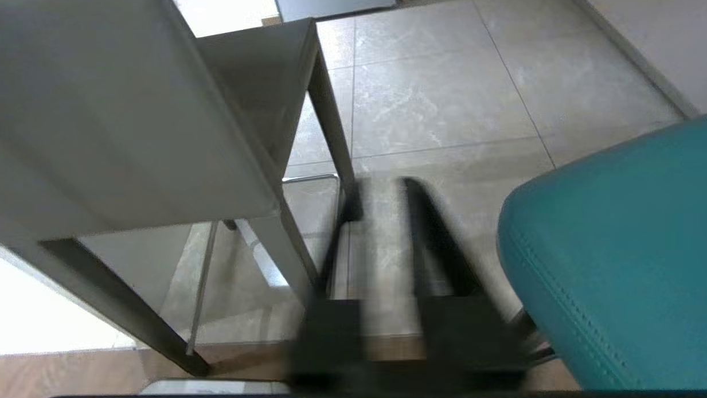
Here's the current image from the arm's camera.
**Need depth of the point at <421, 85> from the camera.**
1462 mm

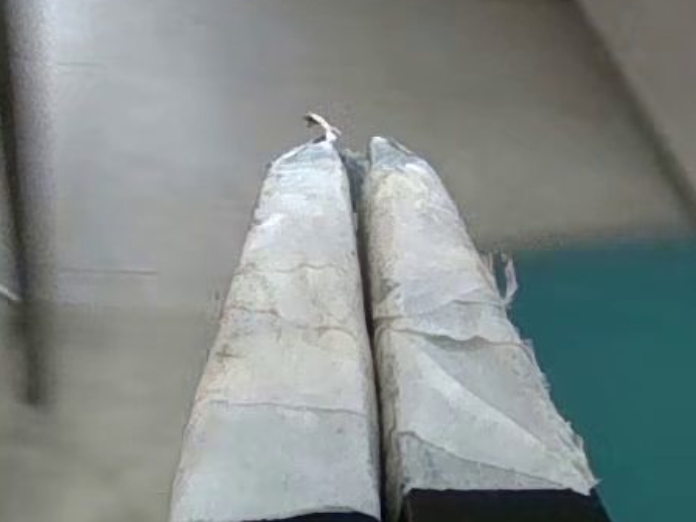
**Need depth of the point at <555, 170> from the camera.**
1780 mm

